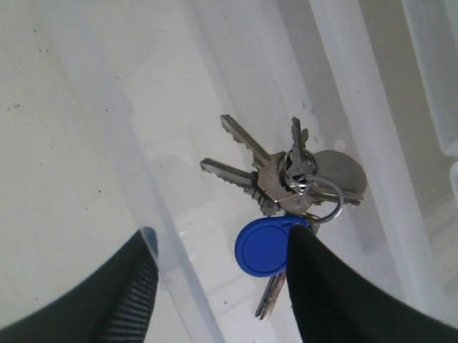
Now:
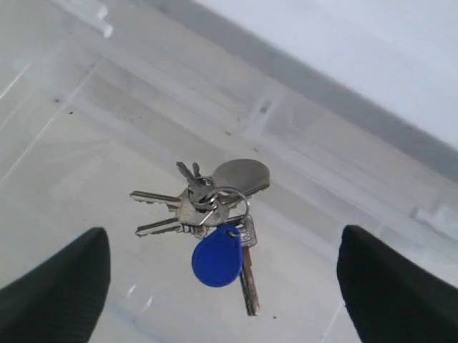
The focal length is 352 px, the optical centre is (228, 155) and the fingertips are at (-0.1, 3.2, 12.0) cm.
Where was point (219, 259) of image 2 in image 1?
[269, 249]
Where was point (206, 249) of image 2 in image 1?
[263, 231]
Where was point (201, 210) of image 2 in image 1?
[288, 187]
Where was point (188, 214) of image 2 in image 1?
[271, 182]
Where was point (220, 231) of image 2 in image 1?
[289, 220]
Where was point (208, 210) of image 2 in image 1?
[294, 192]
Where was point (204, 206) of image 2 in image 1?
[294, 186]
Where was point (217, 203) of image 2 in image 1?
[306, 190]
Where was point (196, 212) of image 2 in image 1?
[280, 185]
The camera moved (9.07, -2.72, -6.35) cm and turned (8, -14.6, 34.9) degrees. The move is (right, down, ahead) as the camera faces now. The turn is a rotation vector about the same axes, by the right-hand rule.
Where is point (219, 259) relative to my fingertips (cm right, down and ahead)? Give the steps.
Match in image 1: (269, 249)
Lens distortion: small
With the camera's turn undone = (269, 249) rotated by (-8, 14.6, -34.9) degrees = (433, 236)
Shift in x = 433 − 219 = 214 px
Pixels from centre = 433 − 228 = 205 px
Depth = (focal length × move right − pixels from centre × move ahead) / shift = (352 × 9.07 − 205 × (-6.35)) / 214 = (3192.64 − (-1301.75)) / 214 = 4494.39 / 214 = 21.0 cm
Right of the camera = (x − centre x) × depth / focal length = (219 − 228) × 21.0 / 352 = -0.5 cm
Down from the camera = (y − centre y) × depth / focal length = (259 − 155) × 21.0 / 352 = 6.2 cm
From the fingertips = (right, down, depth) − fingertips = (-0.5, 6.2, 21.0) − (-0.1, 3.2, 12.0) = (-0.4, 3.0, 9.0) cm
Would closing now pinch that exact spot? no
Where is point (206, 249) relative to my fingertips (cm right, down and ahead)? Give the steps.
Match in image 1: (263, 231)
Lens distortion: small
With the camera's turn undone = (263, 231) rotated by (-8, 14.6, -34.9) degrees = (414, 223)
Shift in x = 414 − 206 = 208 px
Pixels from centre = 414 − 228 = 186 px
Depth = (focal length × move right − pixels from centre × move ahead) / shift = (352 × 9.07 − 186 × (-6.35)) / 208 = (3192.64 − (-1181.1)) / 208 = 4373.74 / 208 = 21.0 cm
Right of the camera = (x − centre x) × depth / focal length = (206 − 228) × 21.0 / 352 = -1.3 cm
Down from the camera = (y − centre y) × depth / focal length = (249 − 155) × 21.0 / 352 = 5.6 cm
From the fingertips = (right, down, depth) − fingertips = (-1.3, 5.6, 21.0) − (-0.1, 3.2, 12.0) = (-1.2, 2.4, 9.0) cm
Would closing now pinch that exact spot? no
